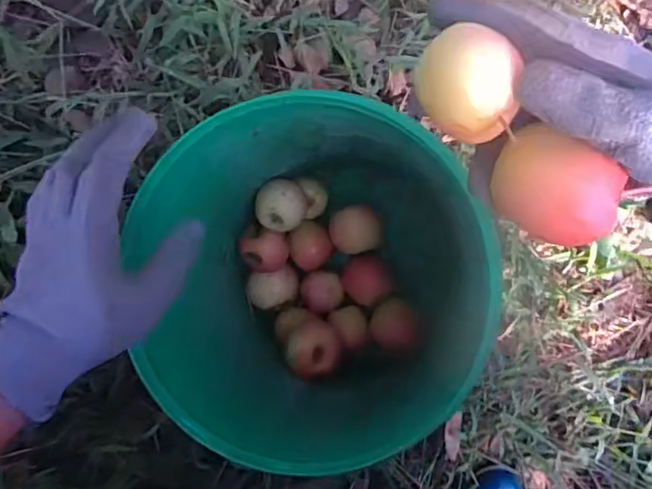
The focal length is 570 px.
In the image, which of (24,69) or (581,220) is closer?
(581,220)

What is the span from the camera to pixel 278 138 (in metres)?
0.500

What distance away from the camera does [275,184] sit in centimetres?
56.1

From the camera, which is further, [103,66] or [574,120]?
[103,66]

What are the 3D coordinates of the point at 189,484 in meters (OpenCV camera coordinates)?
(-0.141, 0.250, 0.608)

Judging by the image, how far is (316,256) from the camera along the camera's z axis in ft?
2.029

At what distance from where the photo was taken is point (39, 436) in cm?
62.1

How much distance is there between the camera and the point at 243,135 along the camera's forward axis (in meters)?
0.443

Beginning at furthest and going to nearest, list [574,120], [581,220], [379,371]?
[379,371]
[581,220]
[574,120]

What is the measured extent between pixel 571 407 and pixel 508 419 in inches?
3.47

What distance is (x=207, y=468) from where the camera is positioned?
605 mm

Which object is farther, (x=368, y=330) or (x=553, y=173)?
(x=368, y=330)

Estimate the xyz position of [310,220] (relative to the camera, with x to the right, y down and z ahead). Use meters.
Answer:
(-0.016, -0.026, 0.612)

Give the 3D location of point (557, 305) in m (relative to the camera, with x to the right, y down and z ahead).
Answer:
(0.262, 0.070, 0.633)

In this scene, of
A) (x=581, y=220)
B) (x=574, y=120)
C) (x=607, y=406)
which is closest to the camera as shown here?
(x=574, y=120)

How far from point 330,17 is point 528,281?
37.9 cm

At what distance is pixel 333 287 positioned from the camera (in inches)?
24.07

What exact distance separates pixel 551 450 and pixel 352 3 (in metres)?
0.570

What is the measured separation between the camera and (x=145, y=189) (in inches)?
15.92

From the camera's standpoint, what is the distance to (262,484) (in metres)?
0.614

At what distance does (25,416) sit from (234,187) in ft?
0.817

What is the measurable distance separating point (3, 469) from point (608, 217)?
2.038 ft

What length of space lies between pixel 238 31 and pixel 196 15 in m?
0.044
